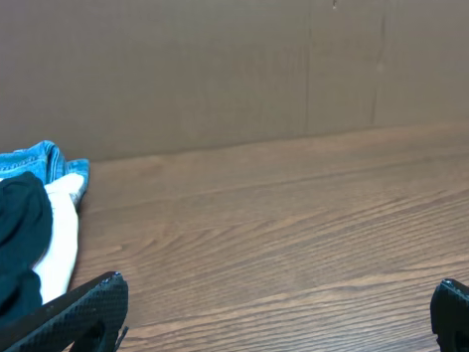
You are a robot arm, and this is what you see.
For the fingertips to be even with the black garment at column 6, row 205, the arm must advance 240 mm.
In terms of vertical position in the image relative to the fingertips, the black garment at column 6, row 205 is further up.
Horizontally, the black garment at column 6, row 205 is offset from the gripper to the left.
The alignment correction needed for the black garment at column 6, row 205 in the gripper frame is 314 mm left and 117 mm down.
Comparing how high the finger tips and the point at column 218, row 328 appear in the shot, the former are higher.
